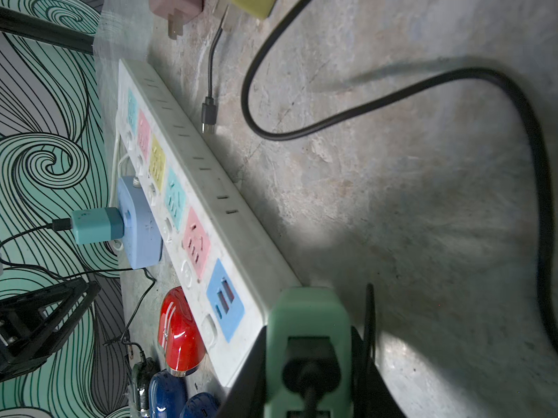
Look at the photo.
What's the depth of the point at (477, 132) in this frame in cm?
6.7

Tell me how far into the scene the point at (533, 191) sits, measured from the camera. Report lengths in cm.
5.8

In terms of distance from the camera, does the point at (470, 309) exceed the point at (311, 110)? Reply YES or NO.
NO

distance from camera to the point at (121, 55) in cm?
38.2

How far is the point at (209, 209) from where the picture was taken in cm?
14.5

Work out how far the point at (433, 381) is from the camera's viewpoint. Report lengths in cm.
8.3

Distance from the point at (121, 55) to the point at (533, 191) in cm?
49.4

